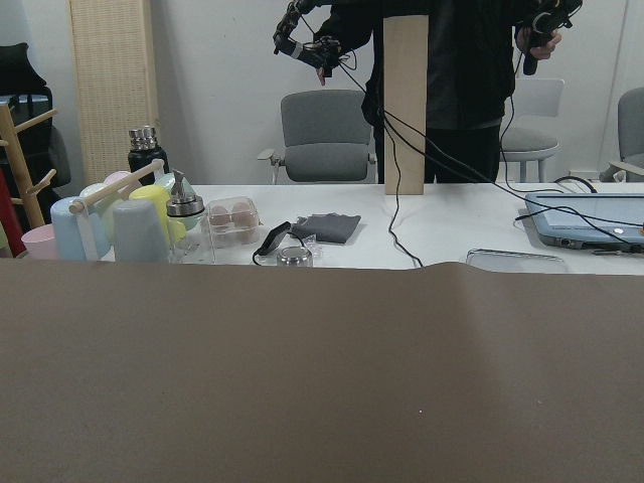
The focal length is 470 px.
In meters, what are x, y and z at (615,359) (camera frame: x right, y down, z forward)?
(0.245, 0.097, 0.389)

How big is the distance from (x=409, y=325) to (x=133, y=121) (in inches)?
84.25

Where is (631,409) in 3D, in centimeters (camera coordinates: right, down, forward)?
(22.5, 12.0, 34.0)

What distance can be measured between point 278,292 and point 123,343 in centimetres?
16.6

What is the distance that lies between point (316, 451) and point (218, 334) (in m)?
0.17

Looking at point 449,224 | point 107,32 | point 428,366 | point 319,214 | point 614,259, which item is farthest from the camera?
point 107,32

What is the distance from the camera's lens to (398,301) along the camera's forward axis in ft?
1.62

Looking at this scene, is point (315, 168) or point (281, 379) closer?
point (281, 379)

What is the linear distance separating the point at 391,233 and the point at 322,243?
138mm

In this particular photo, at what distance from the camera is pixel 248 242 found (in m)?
0.91

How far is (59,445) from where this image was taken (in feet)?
1.11

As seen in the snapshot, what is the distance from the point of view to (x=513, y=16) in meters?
1.19

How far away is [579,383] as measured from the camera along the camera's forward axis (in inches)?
14.42

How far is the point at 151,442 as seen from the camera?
1.109ft

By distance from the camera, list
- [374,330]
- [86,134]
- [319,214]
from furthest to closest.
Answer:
[86,134]
[319,214]
[374,330]

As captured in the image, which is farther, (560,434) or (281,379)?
(281,379)

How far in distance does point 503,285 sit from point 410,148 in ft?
2.09

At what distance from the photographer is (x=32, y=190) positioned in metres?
0.84

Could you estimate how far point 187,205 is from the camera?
642mm

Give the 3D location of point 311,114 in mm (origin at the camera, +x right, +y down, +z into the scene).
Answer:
(-52, -611, 2198)

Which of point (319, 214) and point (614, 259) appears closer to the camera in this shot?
point (614, 259)

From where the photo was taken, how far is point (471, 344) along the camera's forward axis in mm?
421

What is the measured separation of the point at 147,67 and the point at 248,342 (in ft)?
6.81
